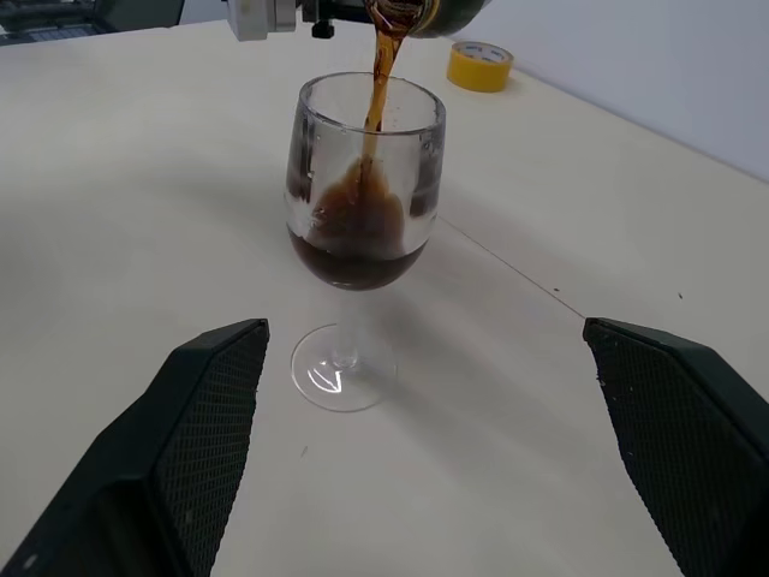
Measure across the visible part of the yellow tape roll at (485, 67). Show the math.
Real span ≈ 8.5 cm
Edges: (449, 60), (509, 73)
Apparent span = √((509 − 449)² + (73 − 60)²) = 61 px
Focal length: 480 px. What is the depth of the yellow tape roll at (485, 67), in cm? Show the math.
Distance from the camera = focal length × real span ÷ apparent span = 480 × 8.5 ÷ 61 = 66.9 cm
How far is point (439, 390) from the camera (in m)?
0.284
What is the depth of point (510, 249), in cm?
39.8
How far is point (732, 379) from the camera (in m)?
0.069
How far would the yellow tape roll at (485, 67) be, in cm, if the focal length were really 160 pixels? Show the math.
Distance from the camera = focal length × real span ÷ apparent span = 160 × 8.5 ÷ 61 = 22.3 cm
